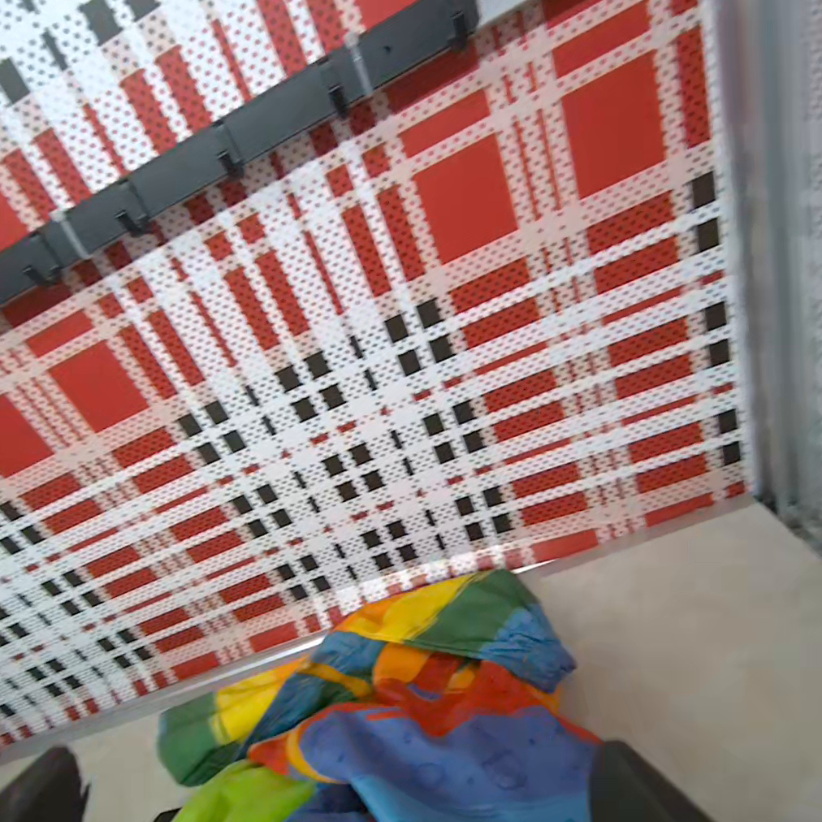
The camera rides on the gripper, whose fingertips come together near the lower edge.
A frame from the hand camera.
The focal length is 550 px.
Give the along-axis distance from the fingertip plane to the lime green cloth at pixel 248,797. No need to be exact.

roughly 17 centimetres

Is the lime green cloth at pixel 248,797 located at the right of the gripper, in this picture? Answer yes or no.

no

